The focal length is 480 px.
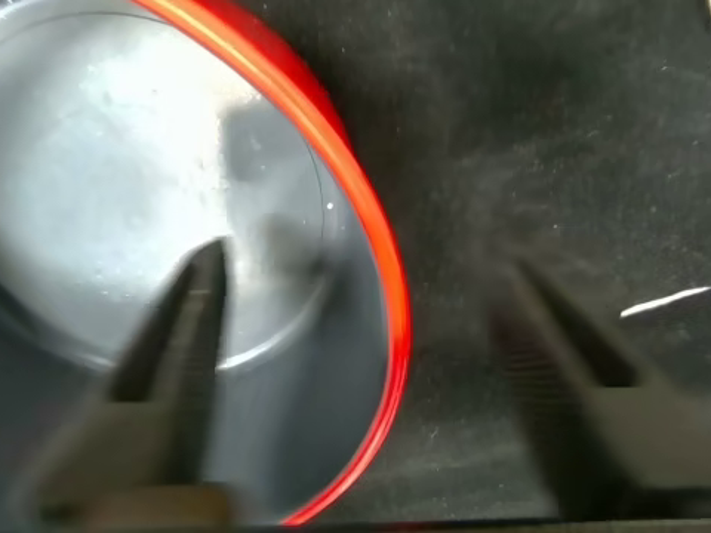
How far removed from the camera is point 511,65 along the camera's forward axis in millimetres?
125

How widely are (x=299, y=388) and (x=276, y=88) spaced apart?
0.108 meters

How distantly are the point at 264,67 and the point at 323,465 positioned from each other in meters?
0.097

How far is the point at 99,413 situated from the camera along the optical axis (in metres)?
0.074

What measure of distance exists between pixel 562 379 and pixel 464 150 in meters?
0.071

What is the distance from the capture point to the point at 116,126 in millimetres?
126

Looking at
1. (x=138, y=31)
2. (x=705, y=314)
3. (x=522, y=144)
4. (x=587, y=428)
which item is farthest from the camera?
(x=705, y=314)

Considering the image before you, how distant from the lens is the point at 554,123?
13.3cm

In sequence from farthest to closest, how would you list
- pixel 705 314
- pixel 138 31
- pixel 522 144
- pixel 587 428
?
pixel 705 314, pixel 522 144, pixel 138 31, pixel 587 428

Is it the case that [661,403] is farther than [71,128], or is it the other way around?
[71,128]

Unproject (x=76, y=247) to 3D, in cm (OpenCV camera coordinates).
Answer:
(-8.7, -0.6, 14.2)

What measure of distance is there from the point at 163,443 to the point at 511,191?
0.113 meters

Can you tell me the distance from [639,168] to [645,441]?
0.094 metres

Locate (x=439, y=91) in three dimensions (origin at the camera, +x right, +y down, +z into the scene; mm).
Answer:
(21, -45, 126)

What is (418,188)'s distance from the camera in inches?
5.47

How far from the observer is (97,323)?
0.155 meters

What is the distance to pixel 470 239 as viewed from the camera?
0.148 m

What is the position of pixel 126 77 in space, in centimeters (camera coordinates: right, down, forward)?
(-6.0, -4.9, 11.9)

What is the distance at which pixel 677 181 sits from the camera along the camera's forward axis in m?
0.145

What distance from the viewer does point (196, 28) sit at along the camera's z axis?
56 mm

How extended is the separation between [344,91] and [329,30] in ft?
0.049

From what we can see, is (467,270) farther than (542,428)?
Yes
